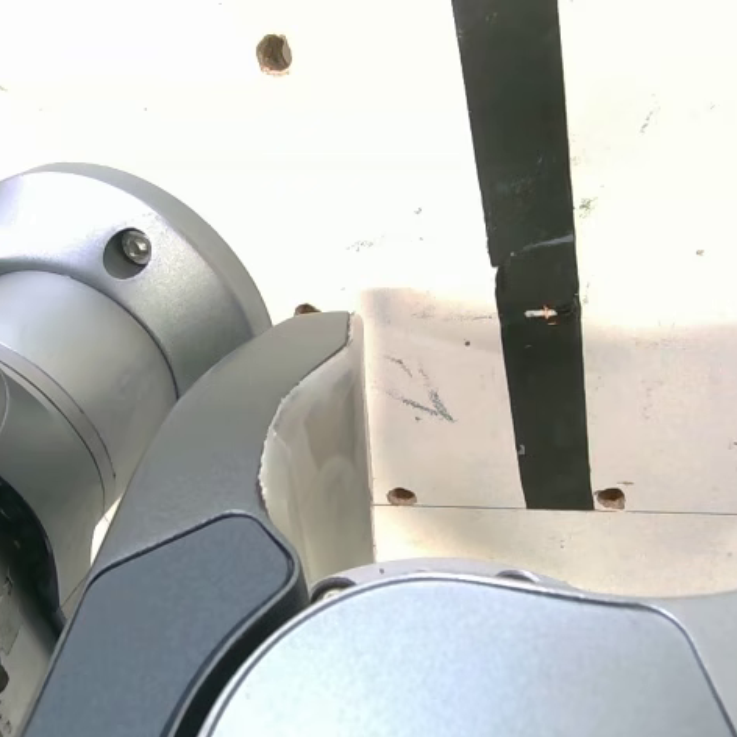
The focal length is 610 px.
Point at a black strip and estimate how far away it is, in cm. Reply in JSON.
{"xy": [508, 38], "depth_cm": 12.3}
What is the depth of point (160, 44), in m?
0.141
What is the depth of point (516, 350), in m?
0.161
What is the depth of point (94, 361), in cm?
14.4
